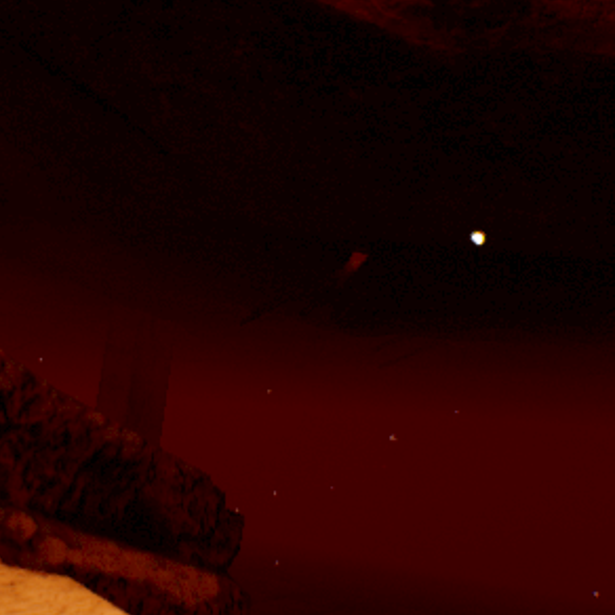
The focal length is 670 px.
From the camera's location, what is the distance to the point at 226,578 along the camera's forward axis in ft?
8.57

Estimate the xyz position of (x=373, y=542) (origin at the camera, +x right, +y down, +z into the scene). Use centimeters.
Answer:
(111, 429, 1259)

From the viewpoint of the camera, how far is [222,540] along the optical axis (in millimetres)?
2807

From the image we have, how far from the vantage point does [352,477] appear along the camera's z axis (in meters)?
13.1

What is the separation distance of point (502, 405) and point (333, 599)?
15.4 ft

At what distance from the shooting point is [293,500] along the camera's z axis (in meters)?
13.4

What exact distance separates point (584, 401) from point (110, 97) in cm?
865

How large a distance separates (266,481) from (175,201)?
11219 mm

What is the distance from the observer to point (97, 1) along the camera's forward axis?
169 cm

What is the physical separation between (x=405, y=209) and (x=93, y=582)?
1727mm

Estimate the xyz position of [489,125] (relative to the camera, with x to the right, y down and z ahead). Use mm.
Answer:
(456, -475, 1892)

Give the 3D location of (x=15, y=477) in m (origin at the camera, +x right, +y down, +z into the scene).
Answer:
(-0.97, 0.56, 2.09)

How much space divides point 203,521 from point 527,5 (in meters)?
2.14

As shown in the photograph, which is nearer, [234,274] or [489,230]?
[489,230]

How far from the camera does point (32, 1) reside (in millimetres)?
1720

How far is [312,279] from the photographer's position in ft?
13.1

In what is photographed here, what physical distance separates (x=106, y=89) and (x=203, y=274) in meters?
2.29

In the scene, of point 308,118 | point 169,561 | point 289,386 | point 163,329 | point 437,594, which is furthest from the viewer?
point 289,386

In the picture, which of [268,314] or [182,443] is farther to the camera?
[182,443]

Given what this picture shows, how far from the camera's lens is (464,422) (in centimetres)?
1259

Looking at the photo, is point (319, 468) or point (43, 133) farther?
point (319, 468)

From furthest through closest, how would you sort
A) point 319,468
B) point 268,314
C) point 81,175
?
point 319,468 → point 268,314 → point 81,175

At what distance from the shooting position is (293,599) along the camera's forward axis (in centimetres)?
676
